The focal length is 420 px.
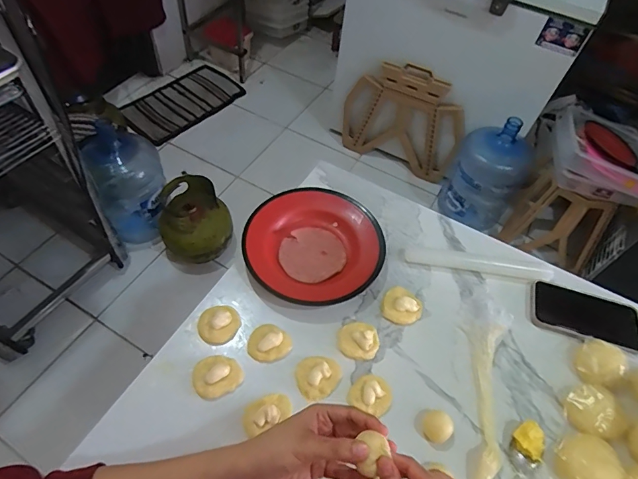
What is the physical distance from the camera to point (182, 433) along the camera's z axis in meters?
0.503

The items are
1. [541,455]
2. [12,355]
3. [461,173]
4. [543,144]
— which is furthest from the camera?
[543,144]

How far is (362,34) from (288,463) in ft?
5.405

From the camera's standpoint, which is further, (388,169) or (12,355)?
(388,169)

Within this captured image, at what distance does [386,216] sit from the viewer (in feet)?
2.356

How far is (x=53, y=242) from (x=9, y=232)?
0.184 metres

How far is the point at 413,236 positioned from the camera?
693 millimetres

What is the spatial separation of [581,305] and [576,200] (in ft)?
3.248

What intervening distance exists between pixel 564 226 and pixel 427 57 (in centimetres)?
80.4

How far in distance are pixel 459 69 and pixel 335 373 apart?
4.564ft

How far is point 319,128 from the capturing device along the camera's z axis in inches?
84.90

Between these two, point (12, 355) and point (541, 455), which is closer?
point (541, 455)

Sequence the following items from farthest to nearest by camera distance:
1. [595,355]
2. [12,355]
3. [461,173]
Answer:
1. [461,173]
2. [12,355]
3. [595,355]

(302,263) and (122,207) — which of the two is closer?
(302,263)

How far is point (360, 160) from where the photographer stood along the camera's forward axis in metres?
2.042

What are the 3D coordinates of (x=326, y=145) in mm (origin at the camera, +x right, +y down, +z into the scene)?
(37, -469, 2069)

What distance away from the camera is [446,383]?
21.87 inches

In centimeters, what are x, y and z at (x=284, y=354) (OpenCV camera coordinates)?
(-4.7, 15.3, 55.7)

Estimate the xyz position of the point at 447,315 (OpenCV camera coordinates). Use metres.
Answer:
(0.185, 0.109, 0.608)

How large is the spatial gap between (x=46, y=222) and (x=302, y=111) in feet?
4.271

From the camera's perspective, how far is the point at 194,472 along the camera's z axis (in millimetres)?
359

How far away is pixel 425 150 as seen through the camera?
6.026 ft

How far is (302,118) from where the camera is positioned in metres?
2.182
